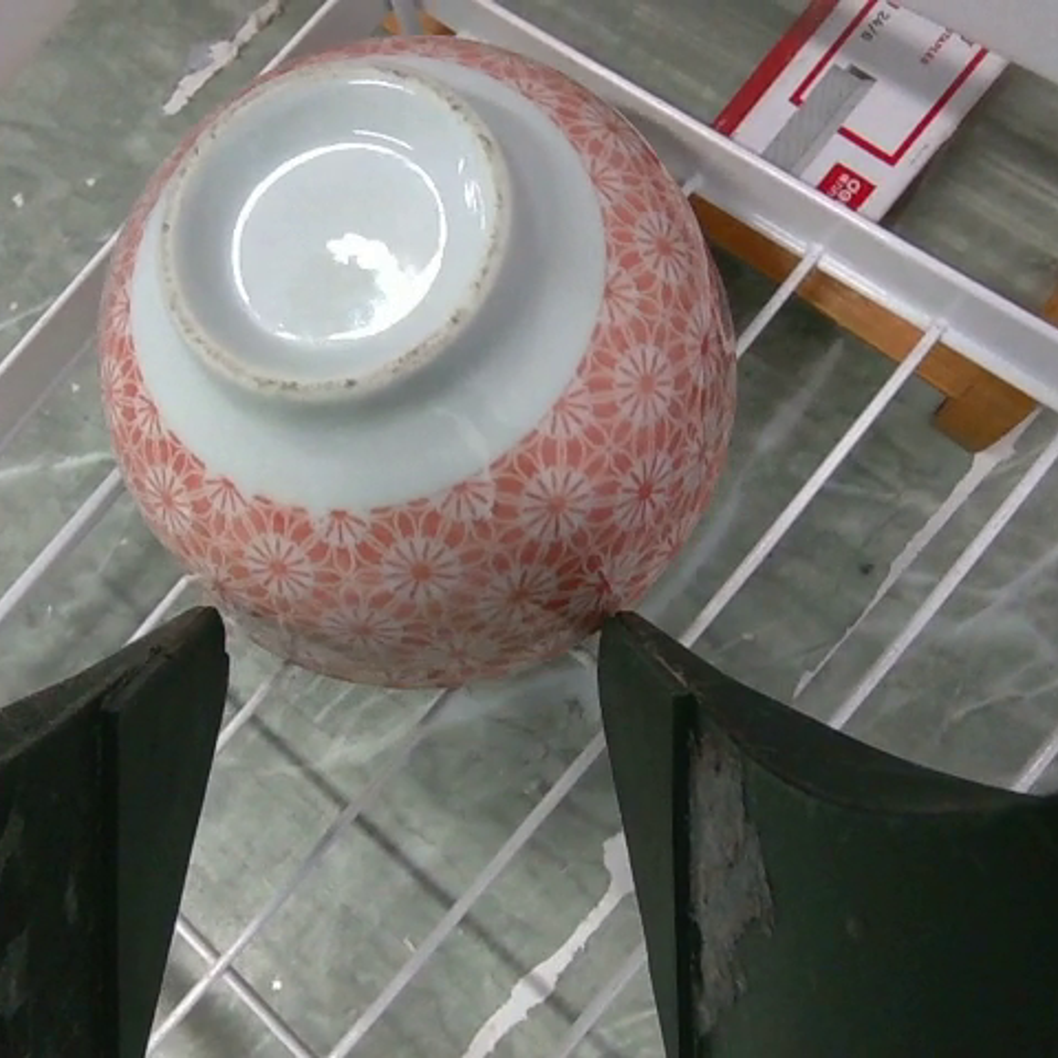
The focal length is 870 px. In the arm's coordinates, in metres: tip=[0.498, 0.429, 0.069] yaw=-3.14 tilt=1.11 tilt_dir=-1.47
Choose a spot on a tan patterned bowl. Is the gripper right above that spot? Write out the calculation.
Tan patterned bowl: at (419, 362)
Spot straight below the gripper: (426, 620)
Offset right in the picture ≈ 0.010 m
Offset up in the picture ≈ 0.026 m
Picture right, in the arm's axes = (cos(yaw), sin(yaw)) = (cos(-3.14), sin(-3.14)) = (-1.000, -0.002)
Picture up, in the arm's axes = (-sin(yaw), cos(yaw)) = (0.002, -1.000)
Move = offset right × picture right + offset up × picture up = 0.010 × (-1.000, -0.002) + 0.026 × (0.002, -1.000) = (-0.010, -0.026) m
Target = tip + move = (0.498, 0.429) + (-0.010, -0.026) = (0.488, 0.403) m
Length of the move = √((-0.010)² + (-0.026)²) = 0.028 m
Lined up (within 0.02 m)? 0.028 ≥ 0.02, so no
